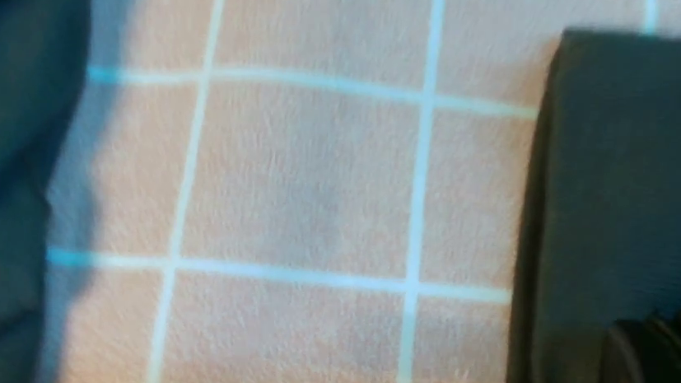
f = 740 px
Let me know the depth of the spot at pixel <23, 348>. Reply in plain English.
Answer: Roughly 14.3 cm.
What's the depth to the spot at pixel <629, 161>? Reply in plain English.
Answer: 14.0 cm from the camera.
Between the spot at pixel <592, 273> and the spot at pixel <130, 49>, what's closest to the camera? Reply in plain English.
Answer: Pretty sure it's the spot at pixel <592, 273>.
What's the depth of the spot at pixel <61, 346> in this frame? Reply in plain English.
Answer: Looks like 14.6 cm.
